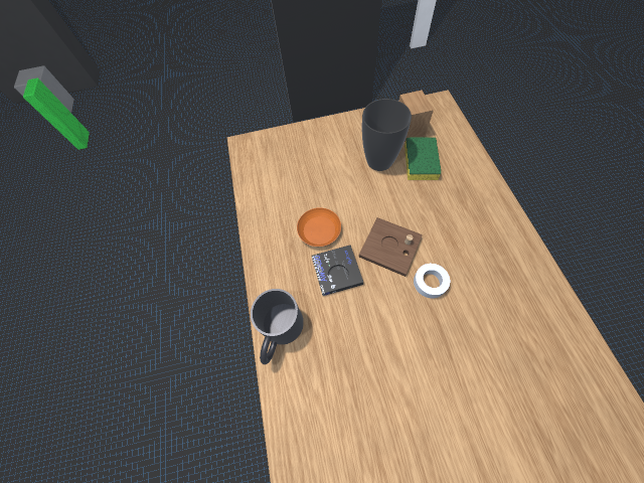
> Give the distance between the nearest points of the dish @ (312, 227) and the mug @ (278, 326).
0.110 m
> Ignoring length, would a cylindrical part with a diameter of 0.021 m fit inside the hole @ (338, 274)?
yes
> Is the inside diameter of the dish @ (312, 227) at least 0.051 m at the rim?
yes
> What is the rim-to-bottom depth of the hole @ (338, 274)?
0.006 m
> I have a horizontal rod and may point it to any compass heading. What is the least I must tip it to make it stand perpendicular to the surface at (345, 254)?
90°
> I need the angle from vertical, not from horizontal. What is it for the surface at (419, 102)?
90°
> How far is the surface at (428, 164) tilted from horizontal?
0°
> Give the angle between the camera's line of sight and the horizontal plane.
63°
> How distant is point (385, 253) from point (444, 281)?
0.108 m
